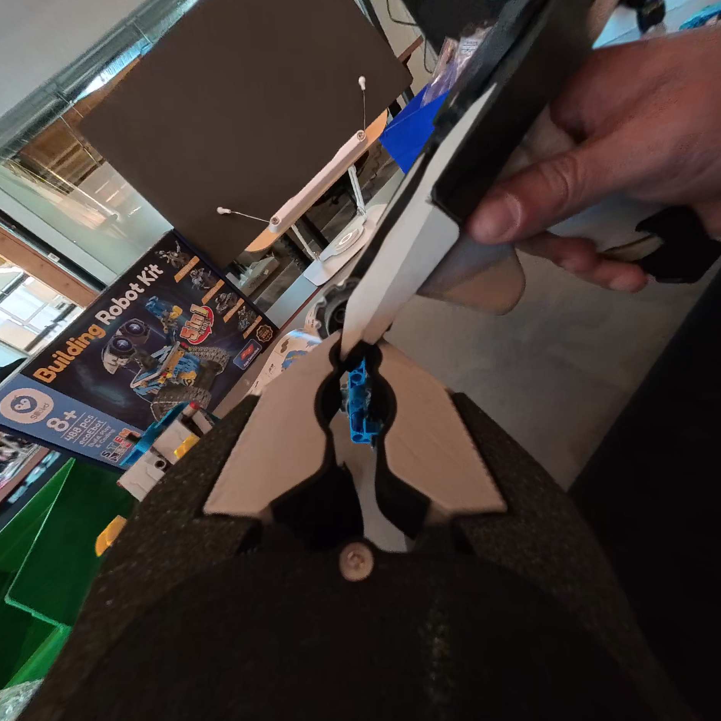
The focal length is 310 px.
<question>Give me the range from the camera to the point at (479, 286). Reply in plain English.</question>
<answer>About 119 millimeters from the camera.</answer>
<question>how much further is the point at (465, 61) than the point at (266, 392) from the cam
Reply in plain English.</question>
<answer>403 millimeters.</answer>
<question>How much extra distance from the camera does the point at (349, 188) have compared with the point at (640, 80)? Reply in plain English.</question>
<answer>Close to 2481 millimeters.</answer>
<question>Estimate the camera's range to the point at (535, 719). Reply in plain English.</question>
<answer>37 millimeters.</answer>
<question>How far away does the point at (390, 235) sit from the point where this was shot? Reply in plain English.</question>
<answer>About 112 millimeters from the camera.</answer>
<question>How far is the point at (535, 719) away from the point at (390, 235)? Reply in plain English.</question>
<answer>Somewhere around 117 millimeters.</answer>
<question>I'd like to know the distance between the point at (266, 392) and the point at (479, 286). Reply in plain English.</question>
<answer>Best guess: 87 millimeters.</answer>
